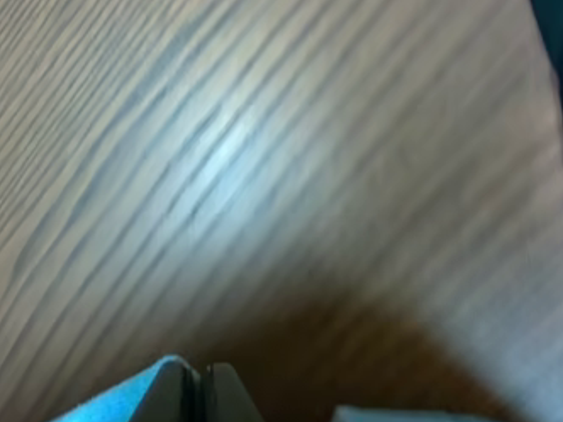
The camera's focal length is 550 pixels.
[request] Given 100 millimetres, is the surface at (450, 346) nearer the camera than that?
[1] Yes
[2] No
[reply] 2
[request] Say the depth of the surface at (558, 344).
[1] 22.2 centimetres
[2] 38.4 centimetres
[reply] 1
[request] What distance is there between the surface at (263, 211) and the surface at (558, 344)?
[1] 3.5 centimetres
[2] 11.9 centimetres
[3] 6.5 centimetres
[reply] 2
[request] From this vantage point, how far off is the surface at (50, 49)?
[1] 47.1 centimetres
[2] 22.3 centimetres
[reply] 2
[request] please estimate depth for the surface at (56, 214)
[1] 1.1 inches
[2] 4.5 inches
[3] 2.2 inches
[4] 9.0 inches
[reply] 4
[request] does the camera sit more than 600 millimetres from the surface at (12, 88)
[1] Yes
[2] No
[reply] 2
